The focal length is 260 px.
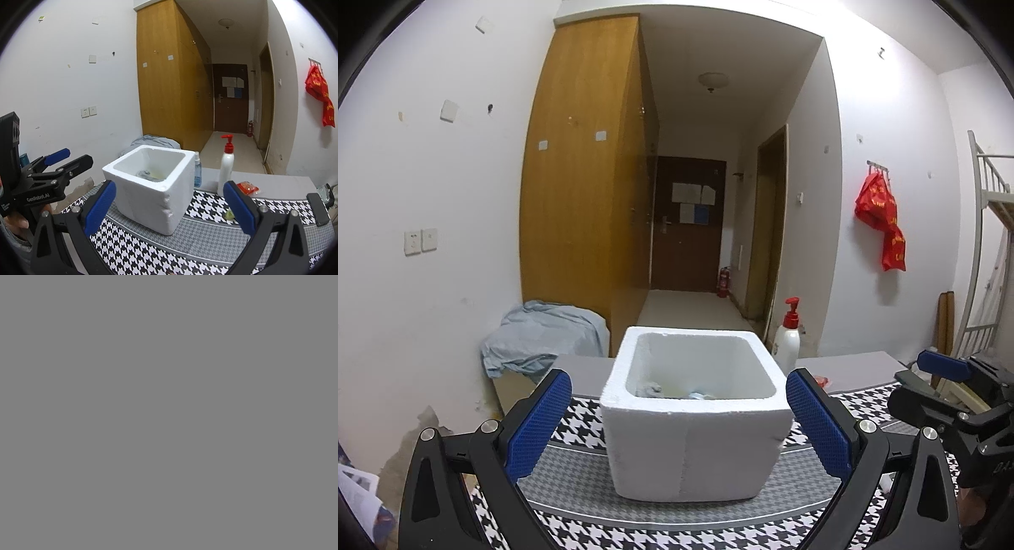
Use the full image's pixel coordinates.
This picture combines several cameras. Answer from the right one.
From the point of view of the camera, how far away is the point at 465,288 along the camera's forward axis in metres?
0.889

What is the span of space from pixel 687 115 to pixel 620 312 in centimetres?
293.8

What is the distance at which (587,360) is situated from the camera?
56.2 centimetres

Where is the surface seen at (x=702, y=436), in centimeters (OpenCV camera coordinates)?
(2.2, 12.4, 20.4)

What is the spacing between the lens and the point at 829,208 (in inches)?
52.78

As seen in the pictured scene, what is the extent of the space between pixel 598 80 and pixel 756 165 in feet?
6.948

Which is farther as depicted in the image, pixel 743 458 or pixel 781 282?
pixel 781 282

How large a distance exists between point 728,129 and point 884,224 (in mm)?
3118

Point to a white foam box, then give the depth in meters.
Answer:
(695, 417), 0.197 meters

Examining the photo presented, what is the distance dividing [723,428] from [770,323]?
88.14 inches

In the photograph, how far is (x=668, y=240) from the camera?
388.8 cm

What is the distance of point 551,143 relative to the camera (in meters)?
1.192

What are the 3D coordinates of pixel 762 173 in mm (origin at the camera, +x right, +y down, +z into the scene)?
(943, -1358, 2594)

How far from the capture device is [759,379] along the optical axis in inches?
10.79

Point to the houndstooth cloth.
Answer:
(633, 534)

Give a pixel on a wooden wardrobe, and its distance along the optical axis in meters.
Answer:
[583, 170], 1.250 meters

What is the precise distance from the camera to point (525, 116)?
3.527 ft

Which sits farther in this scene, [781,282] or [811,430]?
[781,282]

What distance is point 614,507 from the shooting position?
22.5 centimetres

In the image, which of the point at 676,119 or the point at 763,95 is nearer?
the point at 763,95
